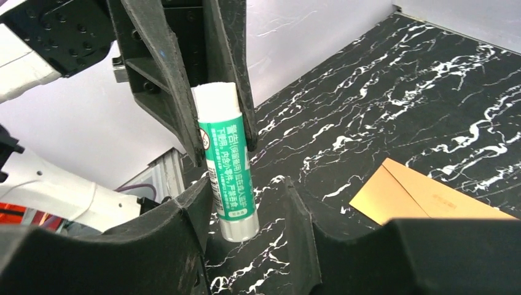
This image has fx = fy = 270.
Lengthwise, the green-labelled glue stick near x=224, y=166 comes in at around 0.07 meters.
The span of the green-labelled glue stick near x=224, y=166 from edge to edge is 0.02 meters.
